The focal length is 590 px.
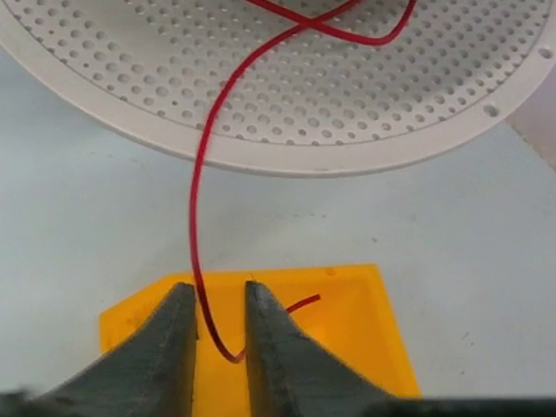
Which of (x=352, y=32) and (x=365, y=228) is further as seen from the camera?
(x=365, y=228)

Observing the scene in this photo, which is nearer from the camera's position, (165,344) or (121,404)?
(121,404)

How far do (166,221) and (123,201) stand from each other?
3.8 centimetres

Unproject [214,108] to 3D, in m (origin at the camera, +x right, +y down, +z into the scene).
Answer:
(-0.017, -0.026, 0.151)

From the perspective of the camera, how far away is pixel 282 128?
153mm

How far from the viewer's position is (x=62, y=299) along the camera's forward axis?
0.392 metres

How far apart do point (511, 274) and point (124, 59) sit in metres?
0.466

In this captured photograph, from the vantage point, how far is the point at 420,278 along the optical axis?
19.74 inches

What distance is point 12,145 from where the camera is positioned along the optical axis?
45.0 cm

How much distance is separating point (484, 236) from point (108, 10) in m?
0.466

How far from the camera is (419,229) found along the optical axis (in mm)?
534

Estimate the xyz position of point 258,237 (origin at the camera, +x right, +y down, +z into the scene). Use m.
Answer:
(-0.017, 0.024, 0.474)

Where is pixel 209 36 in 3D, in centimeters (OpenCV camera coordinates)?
(-1.9, -4.7, 16.1)

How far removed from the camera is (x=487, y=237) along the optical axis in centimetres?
55.5

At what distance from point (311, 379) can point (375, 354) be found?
0.992 feet

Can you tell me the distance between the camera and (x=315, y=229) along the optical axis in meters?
0.497

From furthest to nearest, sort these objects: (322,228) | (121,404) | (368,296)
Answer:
(322,228) > (368,296) > (121,404)

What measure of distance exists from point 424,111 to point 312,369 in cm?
9.4

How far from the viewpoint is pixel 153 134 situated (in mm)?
145

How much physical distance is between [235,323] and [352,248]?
0.140 meters

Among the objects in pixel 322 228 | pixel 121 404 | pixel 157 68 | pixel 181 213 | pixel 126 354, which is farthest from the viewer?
pixel 322 228

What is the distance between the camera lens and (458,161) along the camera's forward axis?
0.602 metres

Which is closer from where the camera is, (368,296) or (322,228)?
(368,296)
